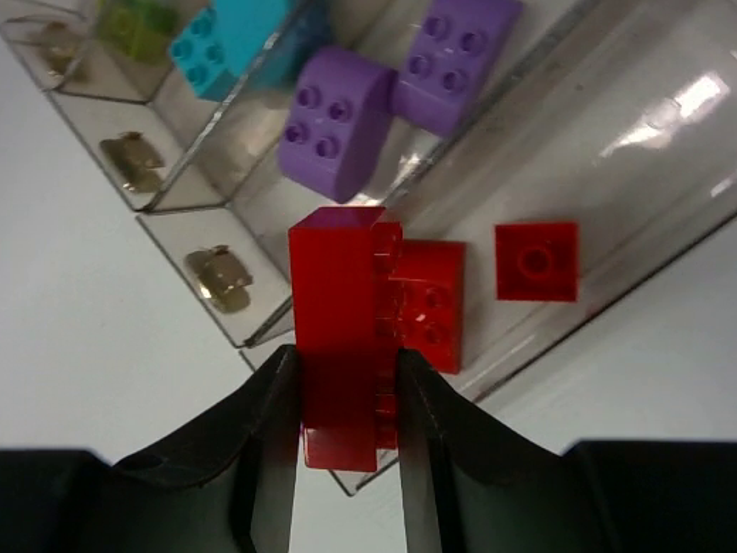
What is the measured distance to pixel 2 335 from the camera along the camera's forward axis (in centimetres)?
41.8

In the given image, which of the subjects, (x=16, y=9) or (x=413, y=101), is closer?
(x=413, y=101)

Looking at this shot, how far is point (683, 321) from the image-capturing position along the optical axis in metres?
0.23

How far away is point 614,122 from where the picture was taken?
0.23m

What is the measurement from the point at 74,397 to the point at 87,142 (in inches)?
8.58

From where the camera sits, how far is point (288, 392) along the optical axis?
11.9cm

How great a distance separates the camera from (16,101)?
0.37 m

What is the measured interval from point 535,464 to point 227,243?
24.0 cm

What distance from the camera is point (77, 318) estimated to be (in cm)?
38.0

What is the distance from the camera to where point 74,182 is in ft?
1.18

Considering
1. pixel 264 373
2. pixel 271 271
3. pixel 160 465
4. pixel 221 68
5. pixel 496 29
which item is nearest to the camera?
pixel 160 465

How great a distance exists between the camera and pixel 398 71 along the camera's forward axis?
9.47 inches

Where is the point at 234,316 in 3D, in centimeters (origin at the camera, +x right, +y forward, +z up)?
(-6.2, 25.6, -1.9)

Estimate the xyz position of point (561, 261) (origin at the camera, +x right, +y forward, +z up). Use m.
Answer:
(0.076, 0.222, 0.006)

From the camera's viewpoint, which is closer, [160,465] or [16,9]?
[160,465]

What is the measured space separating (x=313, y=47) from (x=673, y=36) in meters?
0.14

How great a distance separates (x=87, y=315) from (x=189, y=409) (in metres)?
0.10

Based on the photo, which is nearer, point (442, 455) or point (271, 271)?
point (442, 455)

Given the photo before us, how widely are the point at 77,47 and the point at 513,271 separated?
25.7 cm

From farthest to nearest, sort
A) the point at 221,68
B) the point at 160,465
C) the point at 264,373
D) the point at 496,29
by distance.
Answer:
1. the point at 221,68
2. the point at 496,29
3. the point at 264,373
4. the point at 160,465

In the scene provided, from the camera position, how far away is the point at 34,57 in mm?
272

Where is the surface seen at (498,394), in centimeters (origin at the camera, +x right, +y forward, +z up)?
(6.1, 26.6, -5.6)

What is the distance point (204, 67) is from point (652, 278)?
0.23m
